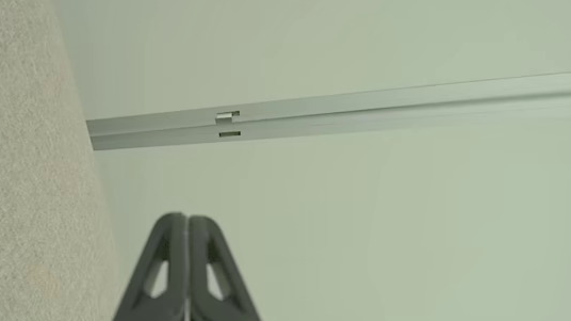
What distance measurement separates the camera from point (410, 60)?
0.77m

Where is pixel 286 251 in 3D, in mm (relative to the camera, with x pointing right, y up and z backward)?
(1, -159, -931)

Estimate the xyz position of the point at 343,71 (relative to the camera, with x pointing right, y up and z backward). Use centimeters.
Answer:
(7.6, 12.1, -76.7)

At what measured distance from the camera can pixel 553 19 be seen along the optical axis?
767 millimetres

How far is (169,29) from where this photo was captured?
0.71m

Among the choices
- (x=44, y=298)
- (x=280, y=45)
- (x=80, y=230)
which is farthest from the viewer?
(x=280, y=45)

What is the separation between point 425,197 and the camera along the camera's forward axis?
887mm

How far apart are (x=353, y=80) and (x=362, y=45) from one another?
5.0cm

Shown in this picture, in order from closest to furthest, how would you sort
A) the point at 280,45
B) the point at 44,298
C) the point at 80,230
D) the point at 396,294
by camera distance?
1. the point at 44,298
2. the point at 80,230
3. the point at 280,45
4. the point at 396,294

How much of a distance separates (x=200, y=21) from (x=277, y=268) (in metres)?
0.46

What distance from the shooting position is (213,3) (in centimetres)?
69.9

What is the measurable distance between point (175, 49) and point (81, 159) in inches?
16.97

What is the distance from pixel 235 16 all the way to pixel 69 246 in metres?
0.48

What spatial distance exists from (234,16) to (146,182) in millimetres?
306

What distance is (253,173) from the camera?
0.85 m

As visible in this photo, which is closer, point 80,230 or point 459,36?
point 80,230

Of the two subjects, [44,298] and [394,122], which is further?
[394,122]

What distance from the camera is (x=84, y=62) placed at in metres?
0.72

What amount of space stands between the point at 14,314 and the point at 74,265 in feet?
0.24

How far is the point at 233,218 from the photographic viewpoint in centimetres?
89.0

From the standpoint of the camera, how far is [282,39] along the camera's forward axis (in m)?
0.73

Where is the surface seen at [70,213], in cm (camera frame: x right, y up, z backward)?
(-12.9, -3.2, -29.8)
